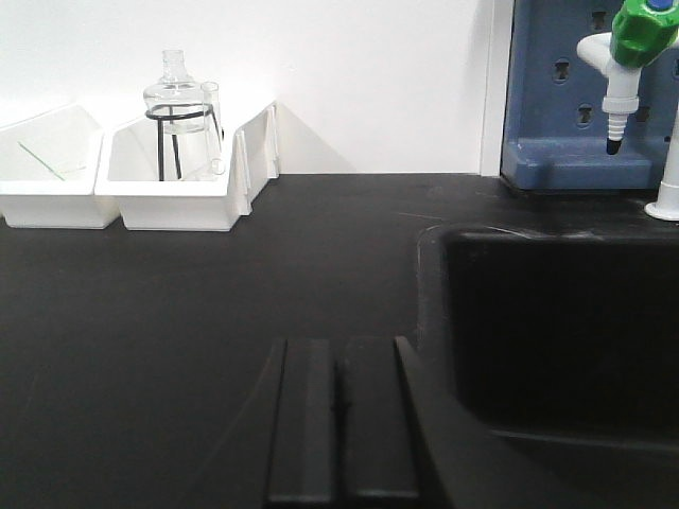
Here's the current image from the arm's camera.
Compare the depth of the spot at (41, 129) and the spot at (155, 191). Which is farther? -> the spot at (41, 129)
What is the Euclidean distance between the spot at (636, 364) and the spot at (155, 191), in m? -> 0.566 m
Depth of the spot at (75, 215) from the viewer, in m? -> 0.639 m
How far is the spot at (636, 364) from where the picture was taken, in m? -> 0.582 m
